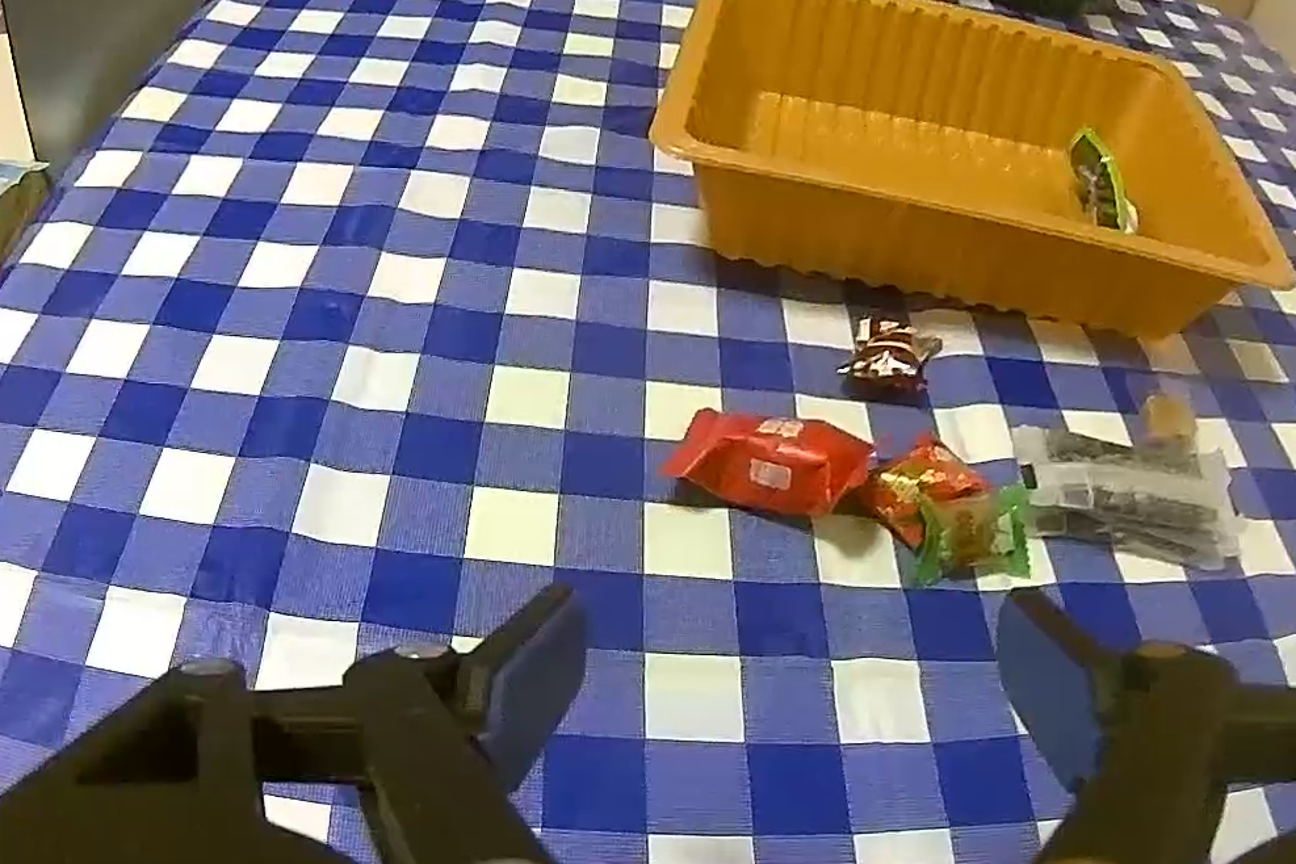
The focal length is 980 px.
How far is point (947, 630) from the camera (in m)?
0.299
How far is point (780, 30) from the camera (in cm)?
51.3
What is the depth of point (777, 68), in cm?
52.4
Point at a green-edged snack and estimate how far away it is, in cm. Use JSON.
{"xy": [969, 533], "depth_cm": 31.4}
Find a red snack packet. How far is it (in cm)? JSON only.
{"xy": [751, 462], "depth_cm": 30.6}
